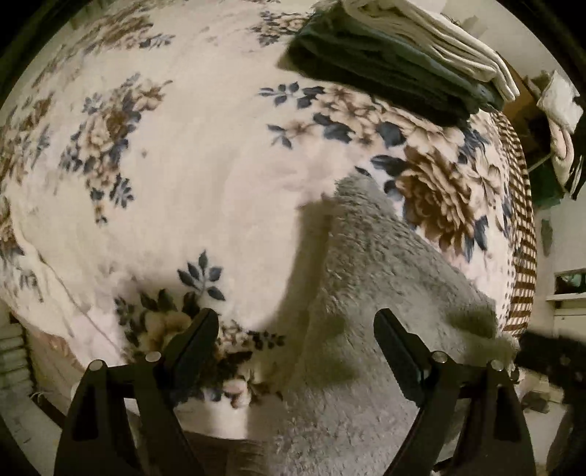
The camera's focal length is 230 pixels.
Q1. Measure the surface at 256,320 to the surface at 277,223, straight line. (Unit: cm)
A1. about 10.3 cm

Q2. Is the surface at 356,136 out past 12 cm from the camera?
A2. yep

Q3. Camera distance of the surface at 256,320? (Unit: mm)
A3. about 223 mm

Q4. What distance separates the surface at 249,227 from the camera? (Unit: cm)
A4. about 22.0 cm

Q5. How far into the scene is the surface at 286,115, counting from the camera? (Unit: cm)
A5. about 23.8 cm

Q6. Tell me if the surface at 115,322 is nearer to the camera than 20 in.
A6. yep

